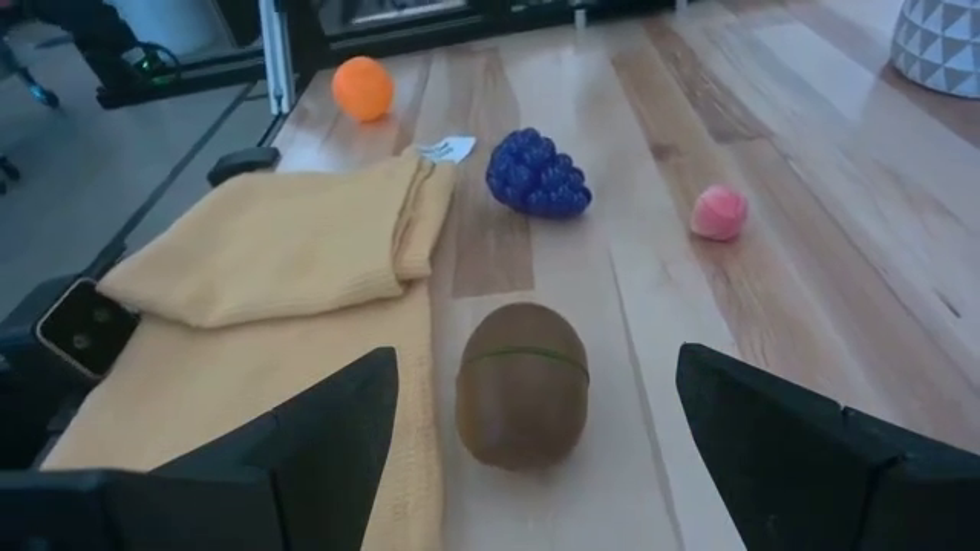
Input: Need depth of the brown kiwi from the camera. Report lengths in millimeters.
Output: 176
